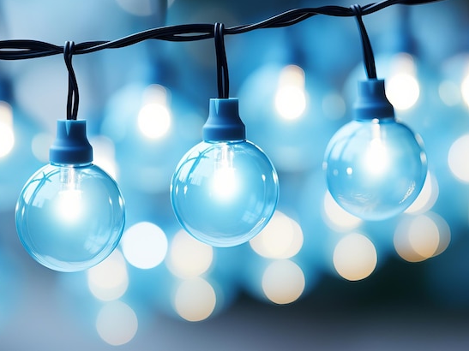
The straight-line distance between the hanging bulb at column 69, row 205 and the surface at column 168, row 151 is 151 mm.
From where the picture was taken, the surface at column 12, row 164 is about 509 mm away.
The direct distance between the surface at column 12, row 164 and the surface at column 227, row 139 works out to 189 mm.
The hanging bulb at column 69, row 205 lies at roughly 345 mm from the camera.
